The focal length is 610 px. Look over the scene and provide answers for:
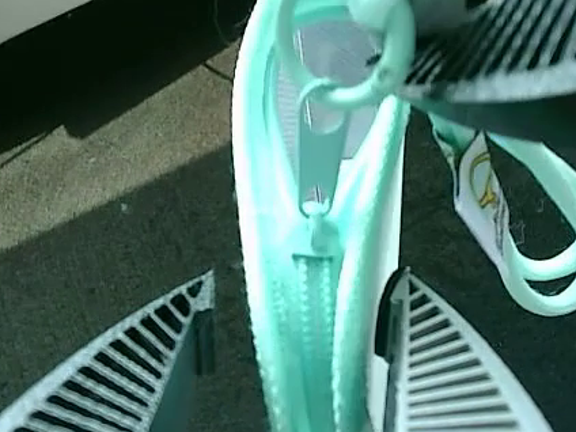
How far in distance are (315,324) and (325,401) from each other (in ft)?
0.047

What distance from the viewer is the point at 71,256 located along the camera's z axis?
40.4 centimetres

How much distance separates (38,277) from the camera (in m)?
0.401

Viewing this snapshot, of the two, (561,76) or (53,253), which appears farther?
(53,253)

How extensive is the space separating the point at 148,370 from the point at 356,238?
4.8cm

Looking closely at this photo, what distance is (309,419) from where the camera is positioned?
0.117m

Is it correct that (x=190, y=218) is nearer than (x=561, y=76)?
No

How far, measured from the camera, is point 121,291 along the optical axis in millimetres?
380

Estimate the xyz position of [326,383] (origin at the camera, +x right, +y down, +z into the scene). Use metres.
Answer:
(0.007, 0.032, 0.118)

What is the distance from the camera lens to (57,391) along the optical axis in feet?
0.309

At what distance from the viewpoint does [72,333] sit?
0.373 metres

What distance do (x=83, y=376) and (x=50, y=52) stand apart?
422 mm

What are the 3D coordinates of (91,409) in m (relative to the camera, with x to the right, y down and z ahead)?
(-0.030, 0.029, 0.093)

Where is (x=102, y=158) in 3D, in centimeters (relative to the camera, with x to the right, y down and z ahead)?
(-13.5, -4.2, 44.3)

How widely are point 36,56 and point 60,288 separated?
0.615 ft

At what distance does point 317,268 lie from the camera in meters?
0.125

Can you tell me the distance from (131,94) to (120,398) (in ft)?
1.327

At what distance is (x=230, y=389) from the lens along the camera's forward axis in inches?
13.07

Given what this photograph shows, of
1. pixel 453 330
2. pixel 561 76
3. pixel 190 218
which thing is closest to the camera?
pixel 561 76

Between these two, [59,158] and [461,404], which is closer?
[461,404]

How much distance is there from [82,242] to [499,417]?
0.360 meters

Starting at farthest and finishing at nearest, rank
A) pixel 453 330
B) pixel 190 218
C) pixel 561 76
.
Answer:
pixel 190 218, pixel 453 330, pixel 561 76

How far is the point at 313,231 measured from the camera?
12.7 cm
